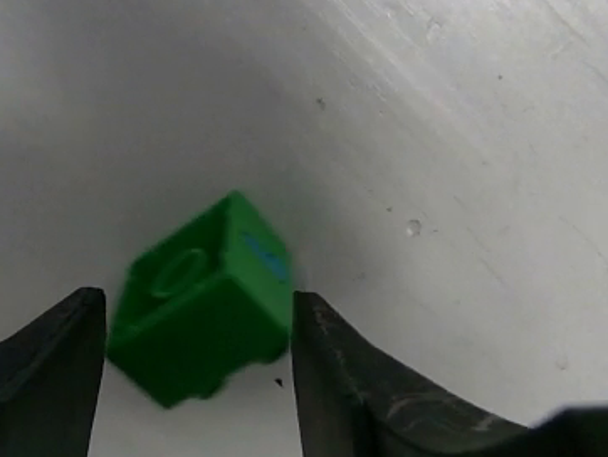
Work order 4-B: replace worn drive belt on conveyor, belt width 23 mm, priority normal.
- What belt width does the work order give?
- The work order gives a belt width of 23 mm.
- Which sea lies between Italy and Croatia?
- The Adriatic Sea lies between Italy and Croatia.
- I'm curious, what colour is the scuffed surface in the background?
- The surface is light grey.
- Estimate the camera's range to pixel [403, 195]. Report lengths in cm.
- 14.1 centimetres
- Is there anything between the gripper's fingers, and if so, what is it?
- Yes, a green toy building brick is between the fingers.
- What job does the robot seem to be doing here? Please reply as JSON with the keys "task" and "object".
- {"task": "gripping or moving a toy brick", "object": "green toy brick"}
